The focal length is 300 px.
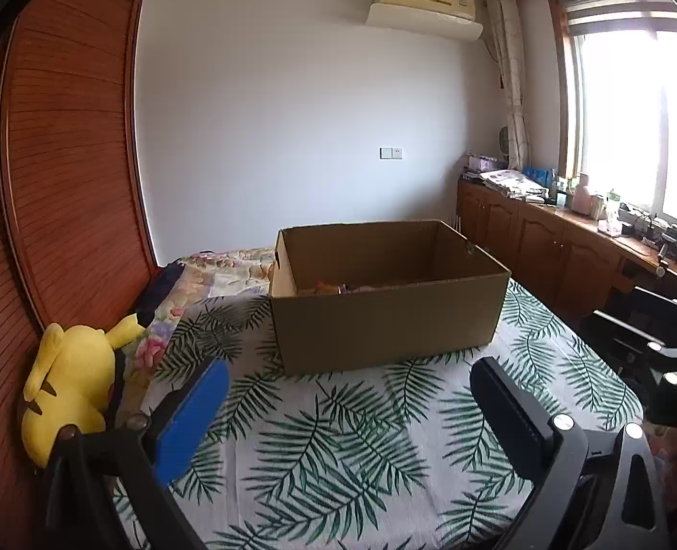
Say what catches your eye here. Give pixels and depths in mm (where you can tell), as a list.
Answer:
- palm-leaf sheet (353, 459): 252 mm
- yellow plush toy (73, 388)
- low wooden cabinet (569, 240): 1145 mm
- open brown cardboard box (387, 321): 337 mm
- wooden wardrobe (67, 173)

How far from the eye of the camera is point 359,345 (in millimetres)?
350

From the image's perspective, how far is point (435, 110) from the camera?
191.4 cm

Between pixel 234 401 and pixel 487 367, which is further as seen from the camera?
pixel 234 401

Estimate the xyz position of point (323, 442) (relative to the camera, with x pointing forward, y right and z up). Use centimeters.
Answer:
(27.3, -1.8, -17.5)

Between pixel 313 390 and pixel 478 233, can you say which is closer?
pixel 313 390

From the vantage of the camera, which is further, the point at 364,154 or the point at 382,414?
the point at 364,154

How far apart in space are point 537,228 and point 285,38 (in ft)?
6.790

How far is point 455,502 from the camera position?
0.637 feet

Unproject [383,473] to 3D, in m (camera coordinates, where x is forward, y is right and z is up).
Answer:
(0.235, 0.042, -0.193)

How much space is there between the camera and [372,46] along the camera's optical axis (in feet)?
5.400

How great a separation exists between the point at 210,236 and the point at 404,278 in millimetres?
1933

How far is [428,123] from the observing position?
6.429 ft

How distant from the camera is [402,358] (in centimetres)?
37.5

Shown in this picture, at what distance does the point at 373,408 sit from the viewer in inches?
12.29

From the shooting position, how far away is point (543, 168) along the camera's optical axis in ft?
5.289

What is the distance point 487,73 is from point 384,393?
260.5 cm

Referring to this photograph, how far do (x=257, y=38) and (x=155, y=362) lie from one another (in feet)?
6.840
